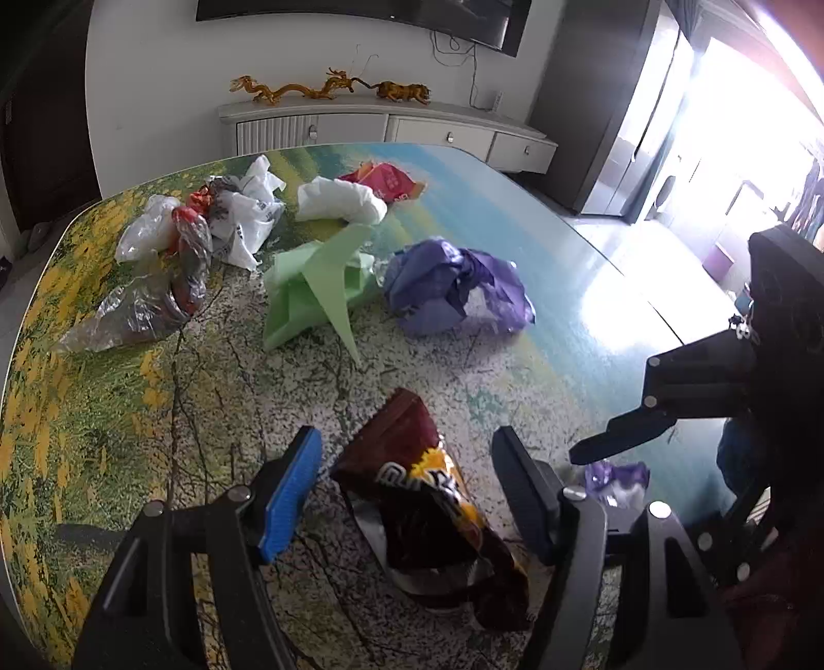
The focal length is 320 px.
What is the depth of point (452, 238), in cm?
24.4
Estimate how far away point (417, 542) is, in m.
0.09
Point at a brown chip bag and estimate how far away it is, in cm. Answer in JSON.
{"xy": [428, 495], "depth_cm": 8.5}
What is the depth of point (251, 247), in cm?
17.6
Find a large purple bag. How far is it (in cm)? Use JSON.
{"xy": [453, 289], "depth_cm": 16.3}
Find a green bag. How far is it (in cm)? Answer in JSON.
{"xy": [320, 284], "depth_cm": 11.6}
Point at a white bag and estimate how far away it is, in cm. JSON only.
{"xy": [340, 201], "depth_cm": 20.6}
